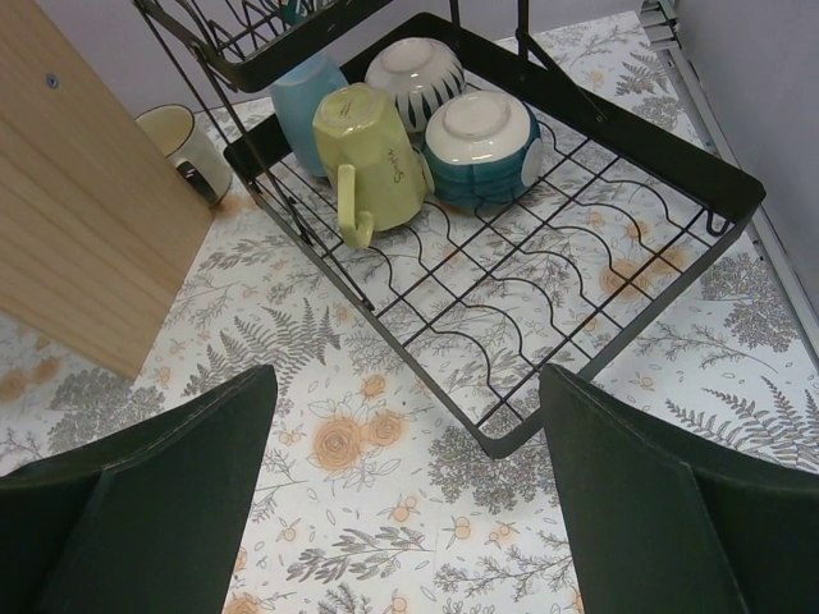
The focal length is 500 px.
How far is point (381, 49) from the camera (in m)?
0.546
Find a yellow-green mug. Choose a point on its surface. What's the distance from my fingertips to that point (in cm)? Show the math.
Where the fingertips would meet: pixel (405, 377), depth ≈ 14.9 cm
Yellow-green mug: pixel (374, 166), depth ≈ 41.0 cm
Ahead = object depth - fingertip depth = 41.0 - 14.9 = 26.1 cm
Right of the fingertips ≈ -2.8 cm
Down from the fingertips ≈ -13.8 cm
Distance = sqrt(ahead^2 + right^2 + down^2) = sqrt(26.1^2 + (-2.8)^2 + (-13.8)^2) = 29.7 cm
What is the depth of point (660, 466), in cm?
7.8
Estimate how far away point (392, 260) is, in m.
0.486
